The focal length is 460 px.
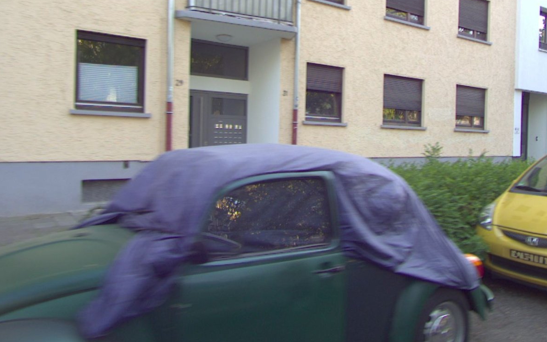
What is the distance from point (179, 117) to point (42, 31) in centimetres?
268

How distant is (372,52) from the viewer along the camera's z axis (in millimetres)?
11550

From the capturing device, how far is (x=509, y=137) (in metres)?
15.7

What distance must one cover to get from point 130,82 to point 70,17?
1451 mm

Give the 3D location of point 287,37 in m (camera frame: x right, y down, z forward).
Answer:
(0.32, -2.86, 10.00)

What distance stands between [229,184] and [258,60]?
8561 mm

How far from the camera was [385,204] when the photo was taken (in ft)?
9.21

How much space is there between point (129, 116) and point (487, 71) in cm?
1173

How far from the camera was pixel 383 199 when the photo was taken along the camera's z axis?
2.79 metres

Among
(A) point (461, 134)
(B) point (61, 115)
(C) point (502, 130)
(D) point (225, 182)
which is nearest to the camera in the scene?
(D) point (225, 182)

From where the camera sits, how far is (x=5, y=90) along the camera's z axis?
23.0 ft

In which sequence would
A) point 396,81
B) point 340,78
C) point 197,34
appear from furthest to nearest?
point 396,81 > point 340,78 > point 197,34

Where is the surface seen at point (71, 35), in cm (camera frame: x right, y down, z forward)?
(-339, -219, 753)

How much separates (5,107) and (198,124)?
4.03m

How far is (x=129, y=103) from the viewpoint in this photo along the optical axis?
26.9 feet

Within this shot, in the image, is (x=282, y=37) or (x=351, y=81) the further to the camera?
(x=351, y=81)

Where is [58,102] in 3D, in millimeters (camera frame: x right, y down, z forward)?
(-3545, -1085, 7449)

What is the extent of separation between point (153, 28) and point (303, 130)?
396 centimetres

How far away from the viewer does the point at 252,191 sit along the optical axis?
2.39 meters

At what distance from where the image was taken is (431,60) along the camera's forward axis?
42.5 feet

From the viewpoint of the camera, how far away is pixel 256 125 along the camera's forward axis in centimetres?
1061

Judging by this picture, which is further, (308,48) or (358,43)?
(358,43)

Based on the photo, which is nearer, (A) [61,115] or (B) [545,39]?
(A) [61,115]
